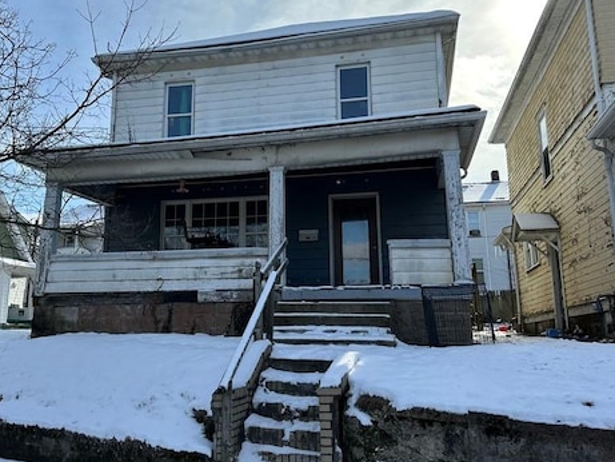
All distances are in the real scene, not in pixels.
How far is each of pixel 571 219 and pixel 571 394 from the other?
9.54 metres

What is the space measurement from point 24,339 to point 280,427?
5.99m

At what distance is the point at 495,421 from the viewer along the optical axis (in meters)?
4.58

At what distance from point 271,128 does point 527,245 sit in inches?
457

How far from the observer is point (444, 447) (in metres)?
4.66

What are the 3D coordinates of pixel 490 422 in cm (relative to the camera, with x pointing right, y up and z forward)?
(142, -150, 459)

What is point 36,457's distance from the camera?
19.9 ft

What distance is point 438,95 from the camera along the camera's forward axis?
1180cm

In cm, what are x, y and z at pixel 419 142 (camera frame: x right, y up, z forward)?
(187, 150, 954)

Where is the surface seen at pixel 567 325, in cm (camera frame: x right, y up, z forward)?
(603, -217, 1368)

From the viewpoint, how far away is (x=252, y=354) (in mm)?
6302

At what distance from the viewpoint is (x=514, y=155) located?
64.7ft

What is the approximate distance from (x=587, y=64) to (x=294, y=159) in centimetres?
642

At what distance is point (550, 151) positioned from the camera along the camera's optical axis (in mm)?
14943

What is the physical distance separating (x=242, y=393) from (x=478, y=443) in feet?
7.30

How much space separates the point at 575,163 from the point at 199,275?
877cm

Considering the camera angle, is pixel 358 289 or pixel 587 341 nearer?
pixel 358 289

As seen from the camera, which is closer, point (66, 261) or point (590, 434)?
point (590, 434)

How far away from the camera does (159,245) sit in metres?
12.7

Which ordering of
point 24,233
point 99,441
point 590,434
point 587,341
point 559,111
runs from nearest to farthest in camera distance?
point 590,434 < point 99,441 < point 24,233 < point 587,341 < point 559,111

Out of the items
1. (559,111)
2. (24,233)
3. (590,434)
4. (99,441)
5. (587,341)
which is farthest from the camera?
(559,111)

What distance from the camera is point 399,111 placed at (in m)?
11.9

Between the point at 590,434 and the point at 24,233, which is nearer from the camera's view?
the point at 590,434
